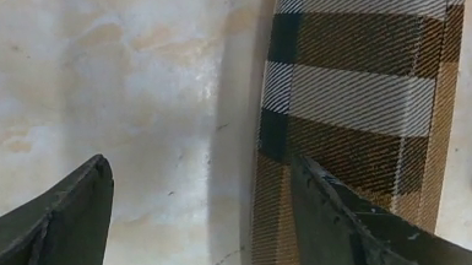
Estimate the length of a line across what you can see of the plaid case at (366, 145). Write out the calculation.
Real size: about 5.7 cm
Edge pixels: (259, 133), (445, 155)
Size in pixels = sqrt((445 - 259)^2 + (155 - 133)^2) = 187 px
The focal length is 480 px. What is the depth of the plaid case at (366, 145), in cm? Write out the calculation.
Depth = focal length * real size / size in pixels = 480 * 5.7 / 187 = 14.6 cm
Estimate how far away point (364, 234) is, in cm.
8.6
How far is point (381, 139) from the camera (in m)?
0.133
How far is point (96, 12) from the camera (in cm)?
15.9
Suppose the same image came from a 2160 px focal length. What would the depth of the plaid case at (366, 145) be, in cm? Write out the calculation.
Depth = focal length * real size / size in pixels = 2160 * 5.7 / 187 = 65.8 cm
